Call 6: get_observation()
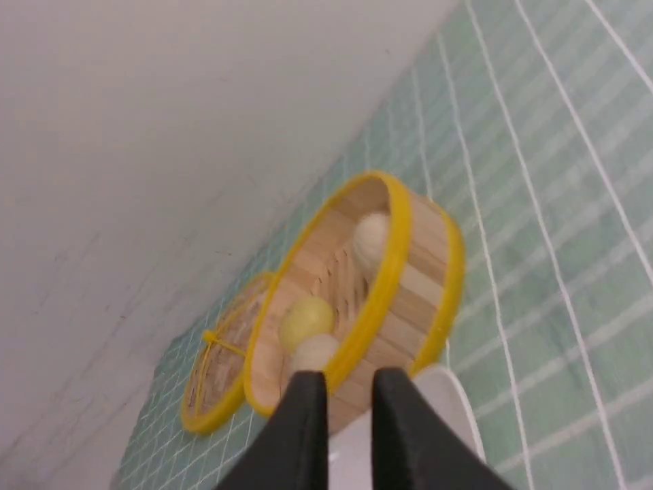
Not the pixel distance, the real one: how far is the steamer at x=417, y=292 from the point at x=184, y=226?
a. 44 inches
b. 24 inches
b
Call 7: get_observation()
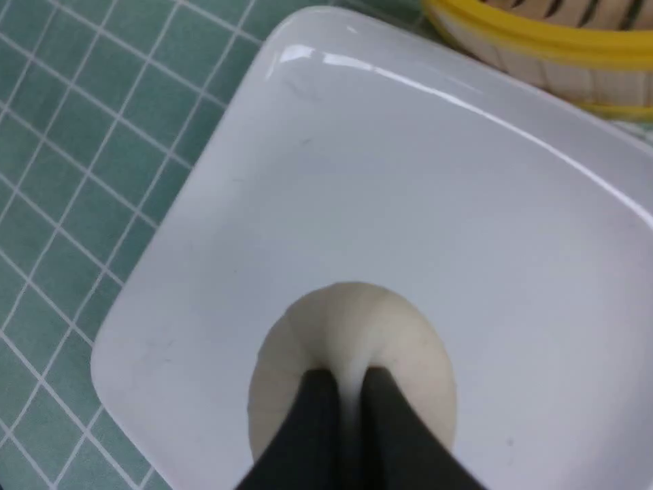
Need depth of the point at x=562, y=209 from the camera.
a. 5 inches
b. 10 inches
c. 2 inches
b
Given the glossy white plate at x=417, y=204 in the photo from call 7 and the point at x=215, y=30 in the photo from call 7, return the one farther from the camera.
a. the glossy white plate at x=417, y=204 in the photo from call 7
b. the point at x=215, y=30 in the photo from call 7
b
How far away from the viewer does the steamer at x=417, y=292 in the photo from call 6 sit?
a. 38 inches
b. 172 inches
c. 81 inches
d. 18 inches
d
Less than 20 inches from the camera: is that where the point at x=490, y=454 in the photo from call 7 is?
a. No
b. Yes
b
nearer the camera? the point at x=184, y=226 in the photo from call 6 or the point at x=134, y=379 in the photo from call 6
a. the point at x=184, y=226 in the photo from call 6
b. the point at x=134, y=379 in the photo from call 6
a
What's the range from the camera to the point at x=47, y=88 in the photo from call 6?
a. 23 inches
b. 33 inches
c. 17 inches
b
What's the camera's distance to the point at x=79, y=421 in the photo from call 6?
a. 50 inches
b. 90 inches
a
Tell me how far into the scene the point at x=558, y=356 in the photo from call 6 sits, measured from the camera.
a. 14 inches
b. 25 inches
a
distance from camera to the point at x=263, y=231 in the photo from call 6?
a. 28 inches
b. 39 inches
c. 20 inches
b
